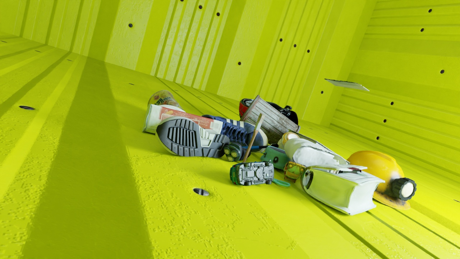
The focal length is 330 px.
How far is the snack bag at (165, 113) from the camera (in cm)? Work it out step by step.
Edge pixels: (145, 118), (222, 123)
Actual size parallel to the image plane ≈ 21.7 cm
Size in pixels = √((222 - 145)² + (123 - 118)²) = 77 px
Depth = focal length × actual size / size in pixels = 330 × 21.7 / 77 = 93.0 cm
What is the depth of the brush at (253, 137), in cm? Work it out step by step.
Edge pixels: (262, 114), (244, 162)
Actual size parallel to the image plane ≈ 13.8 cm
Size in pixels = √((262 - 244)² + (162 - 114)²) = 51 px
Depth = focal length × actual size / size in pixels = 330 × 13.8 / 51 = 89.3 cm
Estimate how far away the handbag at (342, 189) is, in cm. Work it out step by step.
Edge pixels: (299, 178), (375, 204)
Actual size parallel to the image plane ≈ 19.9 cm
Size in pixels = √((375 - 299)² + (204 - 178)²) = 80 px
Depth = focal length × actual size / size in pixels = 330 × 19.9 / 80 = 82.1 cm
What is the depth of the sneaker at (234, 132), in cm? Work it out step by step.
Edge pixels: (202, 116), (265, 134)
Actual size parallel to the image plane ≈ 20.4 cm
Size in pixels = √((265 - 202)² + (134 - 116)²) = 66 px
Depth = focal length × actual size / size in pixels = 330 × 20.4 / 66 = 102.0 cm
